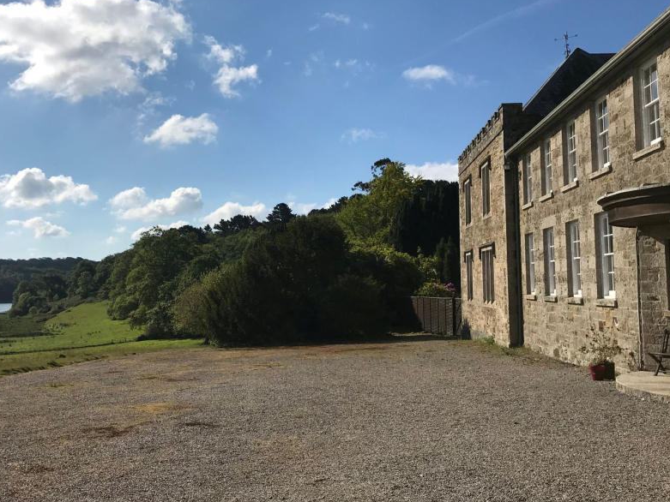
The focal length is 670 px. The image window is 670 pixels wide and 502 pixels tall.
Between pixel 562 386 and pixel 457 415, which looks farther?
pixel 562 386

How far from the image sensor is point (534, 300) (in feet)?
63.2

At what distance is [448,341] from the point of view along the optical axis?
25922 mm

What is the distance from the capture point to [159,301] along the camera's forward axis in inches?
2162

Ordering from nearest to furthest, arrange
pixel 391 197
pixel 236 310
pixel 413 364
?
pixel 413 364
pixel 236 310
pixel 391 197

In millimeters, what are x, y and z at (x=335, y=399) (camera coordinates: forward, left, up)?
(11645, 5, -2565)

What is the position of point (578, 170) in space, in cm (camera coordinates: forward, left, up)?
(1578, -566, 189)

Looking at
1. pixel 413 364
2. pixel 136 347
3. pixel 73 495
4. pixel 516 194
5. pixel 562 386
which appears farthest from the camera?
pixel 136 347

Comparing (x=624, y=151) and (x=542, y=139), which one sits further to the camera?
(x=542, y=139)

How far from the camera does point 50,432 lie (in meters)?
9.44

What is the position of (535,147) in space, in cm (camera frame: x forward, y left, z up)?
(1908, -566, 292)

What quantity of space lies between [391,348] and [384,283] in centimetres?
1250

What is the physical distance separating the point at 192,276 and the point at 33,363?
1115 inches

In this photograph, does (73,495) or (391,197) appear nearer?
(73,495)

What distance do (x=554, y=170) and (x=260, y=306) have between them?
16385 millimetres

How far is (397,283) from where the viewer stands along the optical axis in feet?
122

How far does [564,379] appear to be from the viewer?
13.4m

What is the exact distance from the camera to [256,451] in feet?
25.6

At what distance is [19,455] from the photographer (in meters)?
7.96

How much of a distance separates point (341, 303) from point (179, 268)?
123 feet

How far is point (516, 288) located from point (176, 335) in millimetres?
32733

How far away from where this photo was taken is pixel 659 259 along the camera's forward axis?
12.2 meters

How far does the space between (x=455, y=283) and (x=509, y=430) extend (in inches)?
1279
